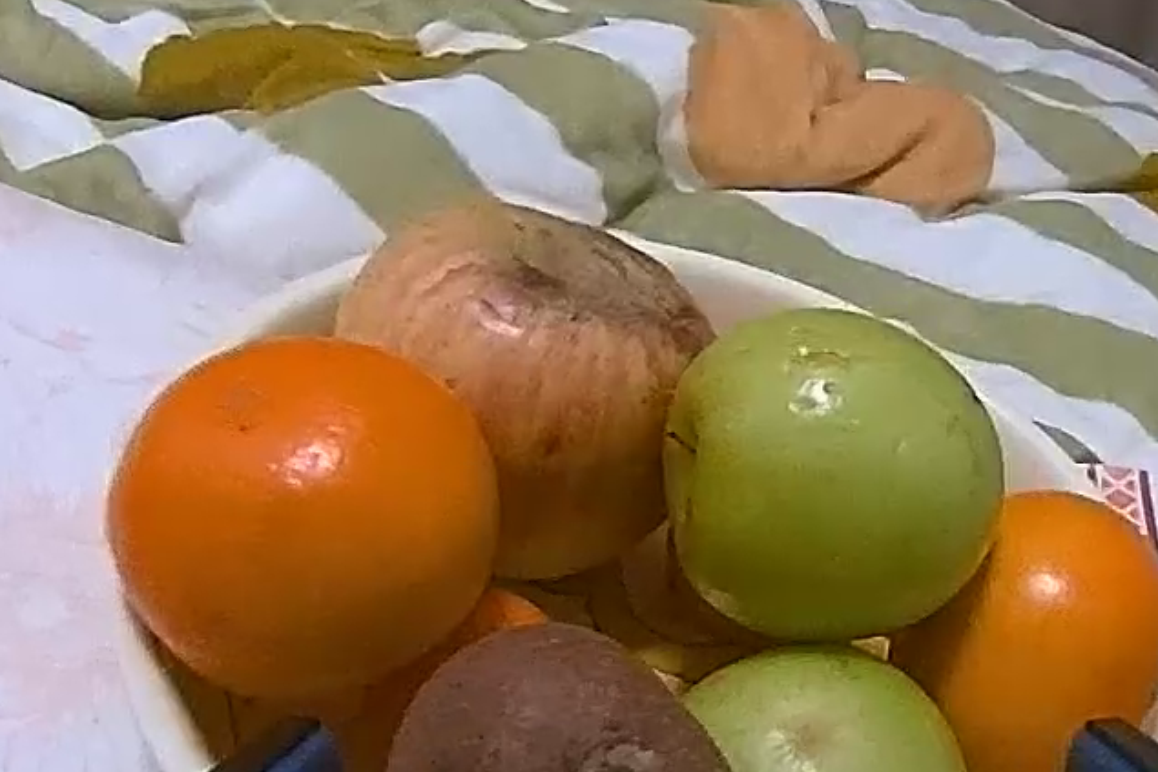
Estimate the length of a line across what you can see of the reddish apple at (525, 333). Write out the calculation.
Physical span: about 6.7 cm
Edge pixels: (442, 212), (655, 524)
Span in pixels = sqrt((655 - 442)^2 + (524 - 212)^2) = 378 px
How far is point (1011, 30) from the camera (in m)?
1.139
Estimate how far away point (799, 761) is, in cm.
19.1
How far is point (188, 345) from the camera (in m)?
0.295
